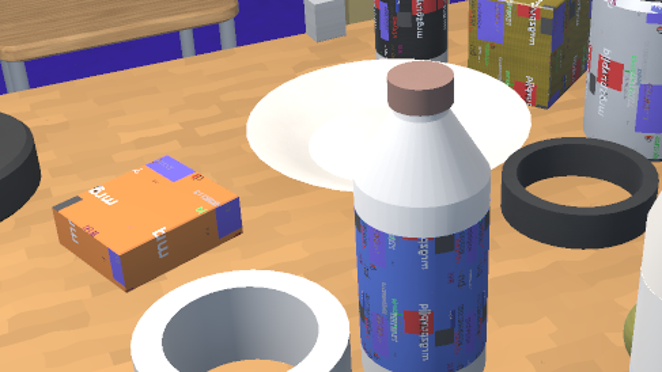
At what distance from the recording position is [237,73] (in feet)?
2.989

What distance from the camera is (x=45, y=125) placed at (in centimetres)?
85.3

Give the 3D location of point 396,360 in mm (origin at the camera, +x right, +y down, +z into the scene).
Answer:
(32, 86, 565)

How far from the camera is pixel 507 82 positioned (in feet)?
2.749

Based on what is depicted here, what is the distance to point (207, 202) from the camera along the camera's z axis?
0.692 meters

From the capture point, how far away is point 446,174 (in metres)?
0.516

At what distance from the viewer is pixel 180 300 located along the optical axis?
0.575 m

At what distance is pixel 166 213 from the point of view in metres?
0.684

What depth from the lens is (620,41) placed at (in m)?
0.722

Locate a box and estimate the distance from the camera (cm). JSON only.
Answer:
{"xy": [147, 221], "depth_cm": 67.7}
